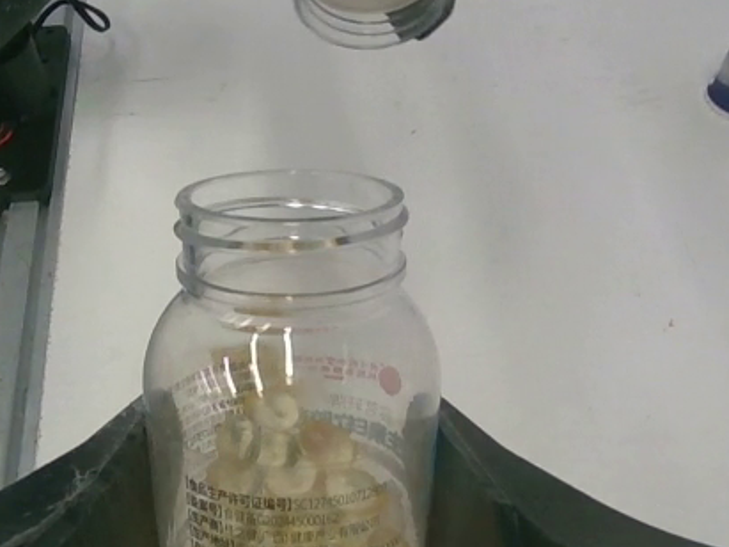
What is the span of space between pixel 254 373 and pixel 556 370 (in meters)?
0.37

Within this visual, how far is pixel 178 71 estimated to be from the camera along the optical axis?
0.59 m

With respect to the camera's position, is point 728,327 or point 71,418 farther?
point 728,327

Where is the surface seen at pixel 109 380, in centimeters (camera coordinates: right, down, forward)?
(-16.0, 6.7, 41.7)

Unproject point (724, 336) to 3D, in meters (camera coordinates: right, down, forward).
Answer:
(0.234, 0.042, 0.469)

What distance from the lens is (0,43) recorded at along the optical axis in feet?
1.50

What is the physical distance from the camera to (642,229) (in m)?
0.52

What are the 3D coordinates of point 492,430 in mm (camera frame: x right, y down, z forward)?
(76, 95, 417)

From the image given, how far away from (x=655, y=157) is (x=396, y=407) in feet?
1.69

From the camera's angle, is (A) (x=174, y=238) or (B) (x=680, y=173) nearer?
(A) (x=174, y=238)

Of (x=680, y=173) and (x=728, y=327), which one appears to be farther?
(x=680, y=173)

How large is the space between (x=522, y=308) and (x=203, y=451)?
389mm

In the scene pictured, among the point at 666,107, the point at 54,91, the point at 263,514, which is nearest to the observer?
the point at 263,514

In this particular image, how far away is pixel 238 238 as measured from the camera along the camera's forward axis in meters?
0.09

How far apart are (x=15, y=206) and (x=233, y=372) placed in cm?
47.1

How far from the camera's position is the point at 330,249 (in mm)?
94

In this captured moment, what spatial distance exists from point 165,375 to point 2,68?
0.48 metres

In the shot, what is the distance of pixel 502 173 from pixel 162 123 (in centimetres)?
27.1

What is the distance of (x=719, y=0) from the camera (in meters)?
0.69

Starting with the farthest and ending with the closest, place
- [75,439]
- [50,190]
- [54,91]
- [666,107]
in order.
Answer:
[666,107] > [54,91] > [50,190] > [75,439]

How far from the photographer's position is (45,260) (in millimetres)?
471

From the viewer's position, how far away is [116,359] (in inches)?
16.75

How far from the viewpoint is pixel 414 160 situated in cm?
54.4
